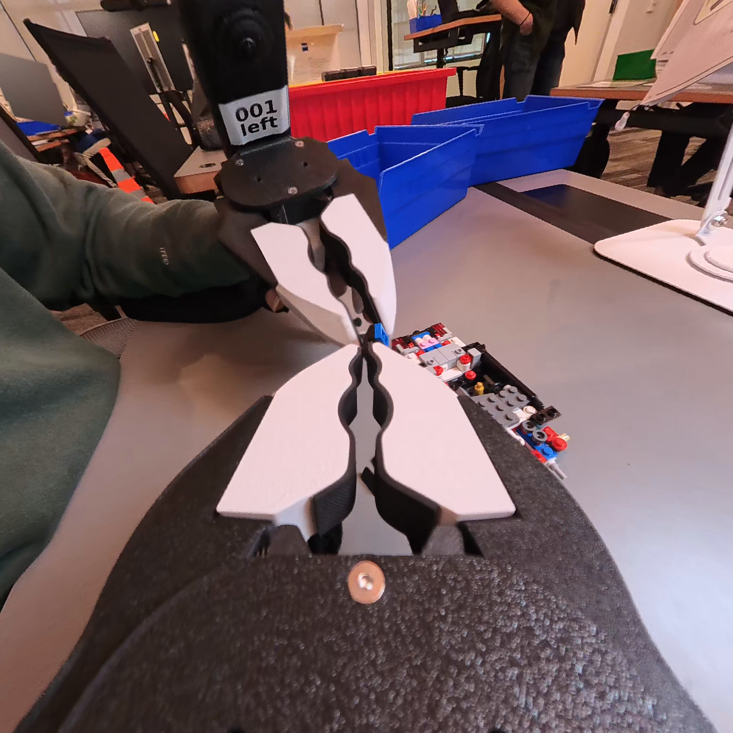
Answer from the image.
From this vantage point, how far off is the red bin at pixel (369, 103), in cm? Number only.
68.3
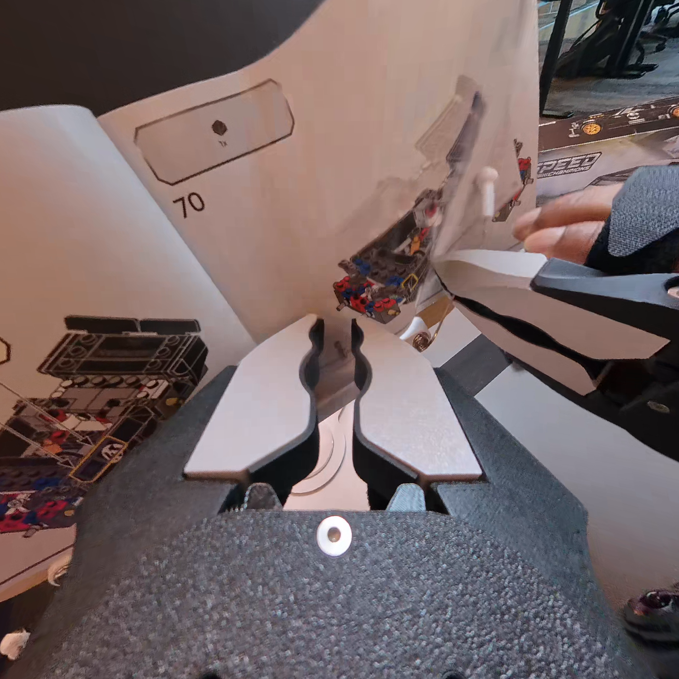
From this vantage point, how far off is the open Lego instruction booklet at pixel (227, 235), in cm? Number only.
10.1
